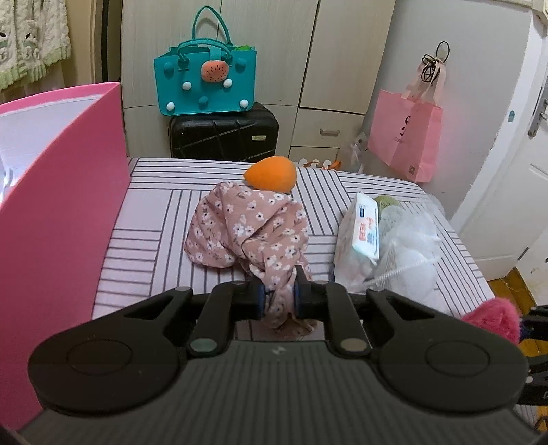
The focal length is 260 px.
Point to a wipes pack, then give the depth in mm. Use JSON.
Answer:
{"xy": [365, 229], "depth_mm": 184}

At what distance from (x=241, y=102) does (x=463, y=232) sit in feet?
2.81

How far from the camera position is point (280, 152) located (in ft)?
3.69

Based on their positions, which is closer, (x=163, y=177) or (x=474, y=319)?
(x=474, y=319)

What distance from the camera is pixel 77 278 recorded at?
119 mm

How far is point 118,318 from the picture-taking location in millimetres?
64

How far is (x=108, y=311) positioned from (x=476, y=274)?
0.36 meters

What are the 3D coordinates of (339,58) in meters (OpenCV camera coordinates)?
(0.254, -0.617, 0.876)

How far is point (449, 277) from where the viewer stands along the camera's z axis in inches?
8.56

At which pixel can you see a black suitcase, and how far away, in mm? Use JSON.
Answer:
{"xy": [223, 137], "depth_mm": 753}

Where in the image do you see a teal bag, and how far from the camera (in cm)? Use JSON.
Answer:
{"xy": [206, 80], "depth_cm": 63.2}

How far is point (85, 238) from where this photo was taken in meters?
0.14

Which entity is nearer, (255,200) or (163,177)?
(255,200)

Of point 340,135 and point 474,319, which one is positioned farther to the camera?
point 340,135

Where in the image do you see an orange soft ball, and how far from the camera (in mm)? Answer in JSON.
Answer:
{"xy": [272, 173], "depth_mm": 247}

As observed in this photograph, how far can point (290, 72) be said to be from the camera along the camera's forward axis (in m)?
0.88

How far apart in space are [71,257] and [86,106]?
0.15 meters

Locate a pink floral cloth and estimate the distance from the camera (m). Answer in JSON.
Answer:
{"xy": [247, 229], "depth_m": 0.133}

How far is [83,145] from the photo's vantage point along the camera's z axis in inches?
4.99

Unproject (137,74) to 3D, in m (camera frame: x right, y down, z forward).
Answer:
(-0.492, -0.481, 0.710)

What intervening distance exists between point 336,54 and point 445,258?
0.92 m

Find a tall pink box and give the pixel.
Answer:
(51, 192)

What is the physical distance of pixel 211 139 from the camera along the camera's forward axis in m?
0.74
